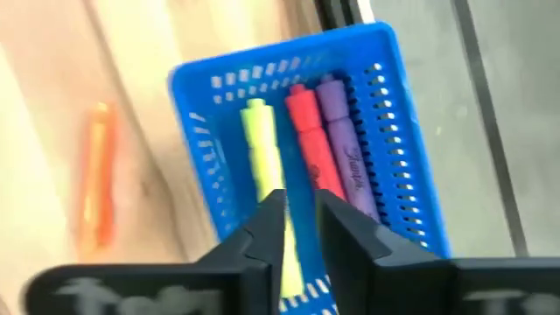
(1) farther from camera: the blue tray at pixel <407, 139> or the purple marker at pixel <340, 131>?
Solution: purple marker
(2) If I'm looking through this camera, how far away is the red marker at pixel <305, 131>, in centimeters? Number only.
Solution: 18.2
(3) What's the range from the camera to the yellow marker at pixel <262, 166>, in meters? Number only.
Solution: 0.172
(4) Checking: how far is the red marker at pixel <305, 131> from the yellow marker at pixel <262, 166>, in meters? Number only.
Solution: 0.036
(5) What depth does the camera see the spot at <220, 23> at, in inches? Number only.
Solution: 7.1
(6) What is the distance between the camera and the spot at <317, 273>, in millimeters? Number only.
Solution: 196
